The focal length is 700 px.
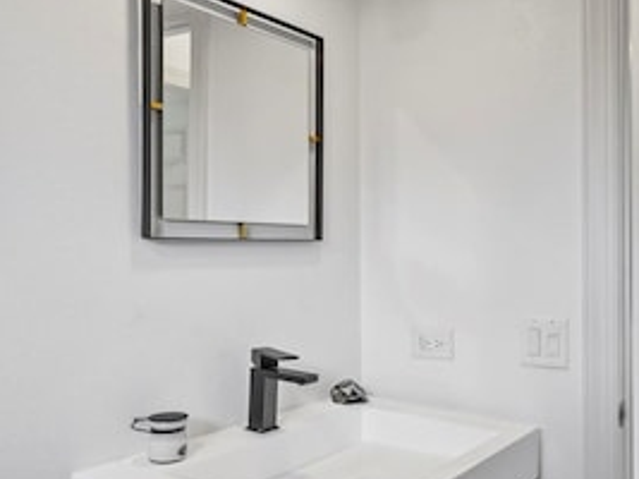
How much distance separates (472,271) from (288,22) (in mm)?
771

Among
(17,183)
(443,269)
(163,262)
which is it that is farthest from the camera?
(443,269)

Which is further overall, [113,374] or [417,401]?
[417,401]

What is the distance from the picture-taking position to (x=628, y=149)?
1.53 meters

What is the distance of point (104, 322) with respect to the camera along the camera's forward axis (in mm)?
1400

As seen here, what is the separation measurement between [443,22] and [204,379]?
1.06m

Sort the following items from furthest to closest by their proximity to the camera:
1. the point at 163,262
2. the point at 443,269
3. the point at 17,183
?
the point at 443,269, the point at 163,262, the point at 17,183

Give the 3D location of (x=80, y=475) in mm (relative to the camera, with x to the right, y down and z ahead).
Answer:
(-411, 419, 1346)

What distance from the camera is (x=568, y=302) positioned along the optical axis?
1593mm

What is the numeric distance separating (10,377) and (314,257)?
79 cm

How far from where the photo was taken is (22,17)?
50.5 inches

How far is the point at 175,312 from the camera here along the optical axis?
5.00 ft

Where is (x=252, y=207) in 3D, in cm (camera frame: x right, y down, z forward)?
(-14, -8, 168)

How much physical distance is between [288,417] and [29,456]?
59 cm

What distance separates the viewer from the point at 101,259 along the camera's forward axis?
1.40 metres

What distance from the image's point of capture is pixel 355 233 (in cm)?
198

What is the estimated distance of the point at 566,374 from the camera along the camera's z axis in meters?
1.60

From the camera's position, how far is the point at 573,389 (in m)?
1.59

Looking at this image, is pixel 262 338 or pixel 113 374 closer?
pixel 113 374

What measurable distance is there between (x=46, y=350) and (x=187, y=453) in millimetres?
342

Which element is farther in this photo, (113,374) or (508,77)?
(508,77)

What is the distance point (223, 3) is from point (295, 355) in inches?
31.4

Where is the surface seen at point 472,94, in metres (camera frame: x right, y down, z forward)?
(0.40, -0.37, 1.75)
